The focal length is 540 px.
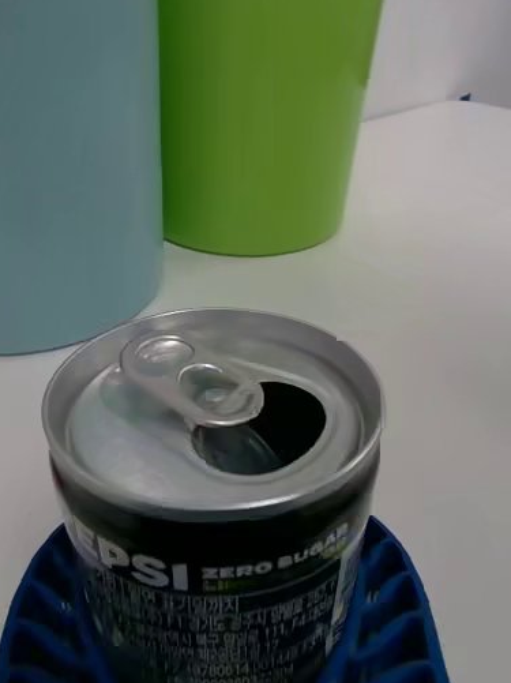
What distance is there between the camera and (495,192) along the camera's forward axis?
0.466m

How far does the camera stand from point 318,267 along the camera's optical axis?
1.117 feet

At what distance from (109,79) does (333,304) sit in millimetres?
163

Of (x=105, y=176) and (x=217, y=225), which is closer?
(x=105, y=176)

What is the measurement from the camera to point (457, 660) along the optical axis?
151 millimetres

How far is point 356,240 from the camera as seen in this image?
1.235 feet

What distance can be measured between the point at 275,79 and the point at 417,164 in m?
0.276

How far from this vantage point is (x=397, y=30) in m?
0.591

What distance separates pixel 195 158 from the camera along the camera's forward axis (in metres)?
0.310

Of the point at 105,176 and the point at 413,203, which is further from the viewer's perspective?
the point at 413,203

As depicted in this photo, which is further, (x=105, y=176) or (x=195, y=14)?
(x=195, y=14)

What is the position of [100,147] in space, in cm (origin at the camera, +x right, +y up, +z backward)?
(-6.5, 8.1, -22.0)

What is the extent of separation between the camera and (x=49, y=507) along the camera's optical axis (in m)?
0.185

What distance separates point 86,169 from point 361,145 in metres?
0.405

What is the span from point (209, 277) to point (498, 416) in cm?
17.3

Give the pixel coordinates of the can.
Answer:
[214, 479]

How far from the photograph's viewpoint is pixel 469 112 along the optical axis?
0.692m

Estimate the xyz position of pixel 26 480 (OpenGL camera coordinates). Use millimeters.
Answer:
(-85, -52, -194)
